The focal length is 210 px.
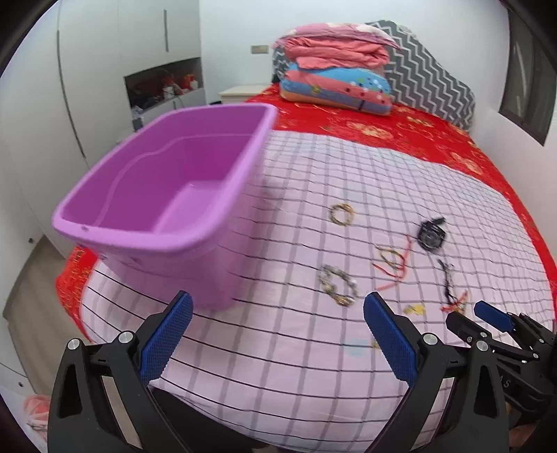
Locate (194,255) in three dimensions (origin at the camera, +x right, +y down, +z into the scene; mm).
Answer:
(-57, 15, 136)

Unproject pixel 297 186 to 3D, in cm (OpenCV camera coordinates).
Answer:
(4.2, -10.6, 47.6)

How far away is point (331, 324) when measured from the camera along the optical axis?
0.903 ft

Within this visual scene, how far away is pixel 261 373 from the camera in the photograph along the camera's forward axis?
0.744 ft

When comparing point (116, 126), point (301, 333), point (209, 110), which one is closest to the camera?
point (301, 333)

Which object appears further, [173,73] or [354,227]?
[173,73]

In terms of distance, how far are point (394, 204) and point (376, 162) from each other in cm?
20.5

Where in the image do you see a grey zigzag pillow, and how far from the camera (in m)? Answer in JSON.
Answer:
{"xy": [428, 80], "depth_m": 1.065}

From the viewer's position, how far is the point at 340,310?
11.44 inches

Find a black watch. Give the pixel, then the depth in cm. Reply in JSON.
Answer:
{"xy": [431, 234], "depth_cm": 35.4}

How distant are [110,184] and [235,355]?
1.031 feet

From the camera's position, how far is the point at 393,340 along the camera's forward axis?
0.239 ft

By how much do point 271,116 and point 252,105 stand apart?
0.09 m

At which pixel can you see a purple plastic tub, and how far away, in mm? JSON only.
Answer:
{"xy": [167, 209], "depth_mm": 414}

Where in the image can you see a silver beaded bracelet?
(337, 284)

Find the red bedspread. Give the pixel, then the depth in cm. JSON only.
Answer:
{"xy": [400, 132], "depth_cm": 86.0}

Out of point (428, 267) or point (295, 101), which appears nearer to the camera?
point (428, 267)

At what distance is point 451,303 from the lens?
27.8 cm

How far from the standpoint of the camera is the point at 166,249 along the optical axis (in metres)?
0.13

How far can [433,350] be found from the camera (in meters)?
0.06

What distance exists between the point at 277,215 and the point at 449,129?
1696 mm

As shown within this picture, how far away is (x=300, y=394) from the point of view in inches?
8.22
